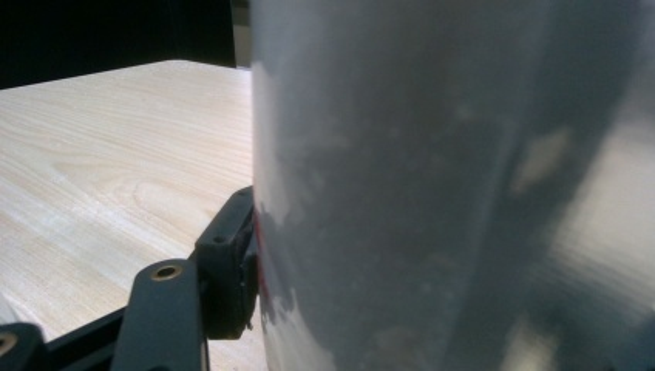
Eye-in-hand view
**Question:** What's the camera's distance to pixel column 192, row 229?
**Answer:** Roughly 21.1 cm

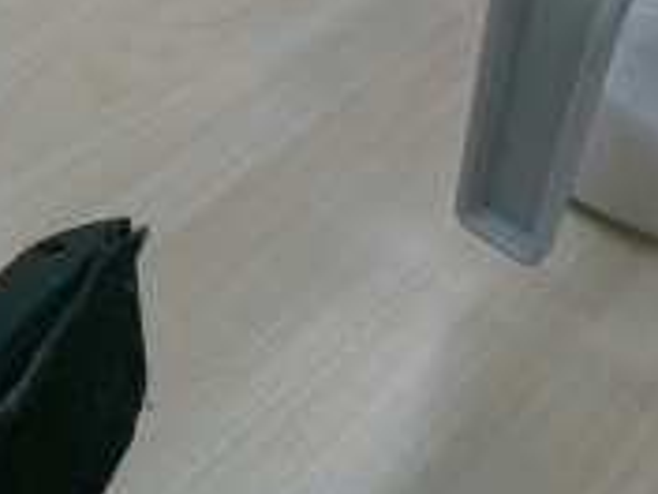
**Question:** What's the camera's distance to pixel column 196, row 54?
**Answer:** Roughly 24.8 cm

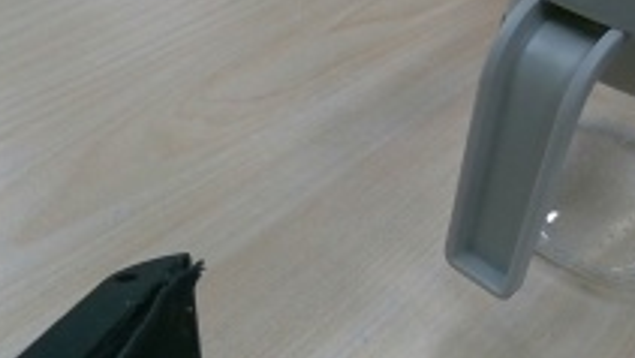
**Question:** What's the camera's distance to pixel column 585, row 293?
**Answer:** Roughly 19.1 cm

